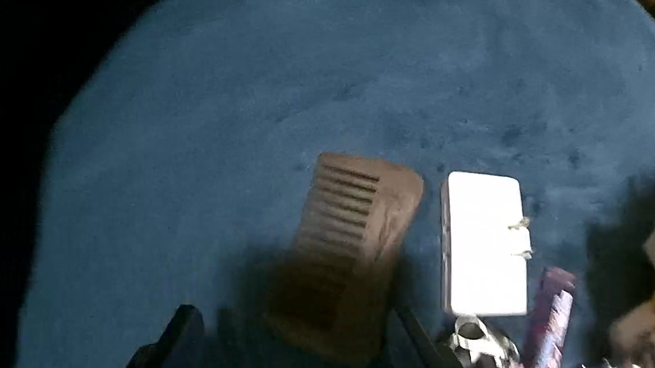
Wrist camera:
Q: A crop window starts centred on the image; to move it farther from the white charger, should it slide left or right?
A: left
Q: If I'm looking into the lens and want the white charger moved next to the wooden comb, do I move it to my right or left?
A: right
